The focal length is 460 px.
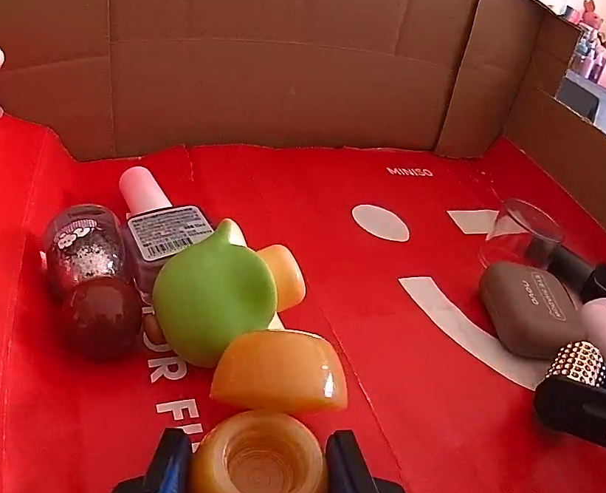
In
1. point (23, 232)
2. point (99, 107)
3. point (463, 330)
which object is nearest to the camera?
point (23, 232)

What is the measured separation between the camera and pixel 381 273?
7.81 inches

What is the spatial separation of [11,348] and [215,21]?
18.2 centimetres

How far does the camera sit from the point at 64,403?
115 mm

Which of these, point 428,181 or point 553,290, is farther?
point 428,181

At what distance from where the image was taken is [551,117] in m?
0.29

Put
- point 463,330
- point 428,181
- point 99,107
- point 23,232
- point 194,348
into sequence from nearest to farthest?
1. point 194,348
2. point 23,232
3. point 463,330
4. point 99,107
5. point 428,181

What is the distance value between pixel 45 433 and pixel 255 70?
20.5cm

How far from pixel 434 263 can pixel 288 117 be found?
120 millimetres

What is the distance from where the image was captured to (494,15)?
25.8cm

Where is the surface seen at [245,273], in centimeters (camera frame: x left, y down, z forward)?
(1.7, 0.8, 13.1)

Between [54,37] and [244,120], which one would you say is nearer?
[54,37]

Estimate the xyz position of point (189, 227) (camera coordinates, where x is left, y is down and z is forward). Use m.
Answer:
(0.042, -0.008, 0.167)

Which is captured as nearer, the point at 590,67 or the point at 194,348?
the point at 194,348

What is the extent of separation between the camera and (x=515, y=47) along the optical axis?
0.28 meters

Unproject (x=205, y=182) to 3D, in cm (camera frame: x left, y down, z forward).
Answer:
(4.8, -3.3, 22.5)

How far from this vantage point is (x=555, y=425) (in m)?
0.14

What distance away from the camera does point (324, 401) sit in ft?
0.35

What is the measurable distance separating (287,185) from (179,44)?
0.309 ft

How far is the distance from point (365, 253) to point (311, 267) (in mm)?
31

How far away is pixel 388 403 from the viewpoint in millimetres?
145

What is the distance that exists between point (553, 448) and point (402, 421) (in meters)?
0.07

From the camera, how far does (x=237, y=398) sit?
0.11m
